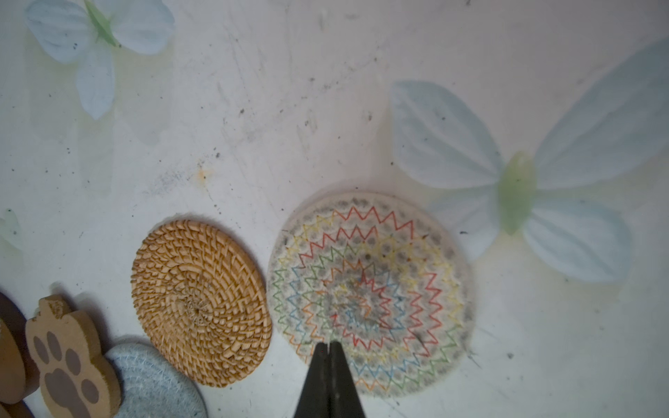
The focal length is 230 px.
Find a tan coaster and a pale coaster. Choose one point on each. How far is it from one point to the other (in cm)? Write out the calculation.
Tan coaster: pixel (200, 302), depth ~ 15.6 cm
Pale coaster: pixel (369, 290), depth ~ 12.6 cm
Difference across the image ~ 10.8 cm
Depth difference = 15.6 - 12.6 = 3.0 cm
Distance = sqrt(difference across the image**2 + depth difference**2) = sqrt(10.8**2 + 3.0**2) = 11.2 cm
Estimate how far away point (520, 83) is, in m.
0.095
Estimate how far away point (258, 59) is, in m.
0.122
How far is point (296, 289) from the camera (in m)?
0.137
